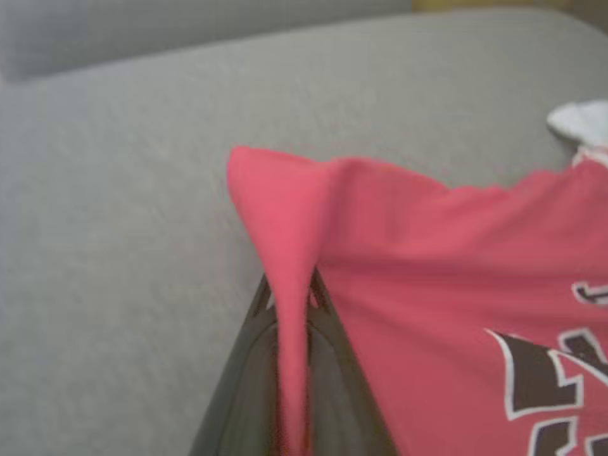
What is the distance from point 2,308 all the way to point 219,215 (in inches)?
3.59

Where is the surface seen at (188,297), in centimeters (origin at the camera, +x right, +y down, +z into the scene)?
(-4.7, 2.8, 12.2)

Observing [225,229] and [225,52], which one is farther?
[225,52]

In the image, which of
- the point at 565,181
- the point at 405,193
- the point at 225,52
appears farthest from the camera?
the point at 225,52

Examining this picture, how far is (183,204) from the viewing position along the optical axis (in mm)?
142

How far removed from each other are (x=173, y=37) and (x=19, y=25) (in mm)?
146

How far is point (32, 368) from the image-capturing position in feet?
0.328

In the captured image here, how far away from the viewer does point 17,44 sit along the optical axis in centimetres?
29.0

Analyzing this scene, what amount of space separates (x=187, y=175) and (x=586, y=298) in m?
0.202

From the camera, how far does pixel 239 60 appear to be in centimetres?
21.0

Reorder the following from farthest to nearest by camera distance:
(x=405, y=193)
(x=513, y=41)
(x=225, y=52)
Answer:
(x=513, y=41)
(x=225, y=52)
(x=405, y=193)

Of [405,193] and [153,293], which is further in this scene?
[405,193]

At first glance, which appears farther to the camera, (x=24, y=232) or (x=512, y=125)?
(x=512, y=125)

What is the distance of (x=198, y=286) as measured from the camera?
0.408 ft

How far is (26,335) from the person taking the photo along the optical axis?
0.105 m

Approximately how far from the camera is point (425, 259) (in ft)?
0.426

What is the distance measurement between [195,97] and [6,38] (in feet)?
0.926

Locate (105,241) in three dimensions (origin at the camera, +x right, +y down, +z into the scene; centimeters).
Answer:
(-8.5, 0.6, 12.7)

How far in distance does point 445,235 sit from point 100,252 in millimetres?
149

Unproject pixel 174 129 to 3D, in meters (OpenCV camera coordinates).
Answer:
(-0.071, -0.054, 0.167)

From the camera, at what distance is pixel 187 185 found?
5.81 inches

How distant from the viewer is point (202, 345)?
0.114 meters

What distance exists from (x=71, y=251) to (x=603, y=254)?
0.835 ft
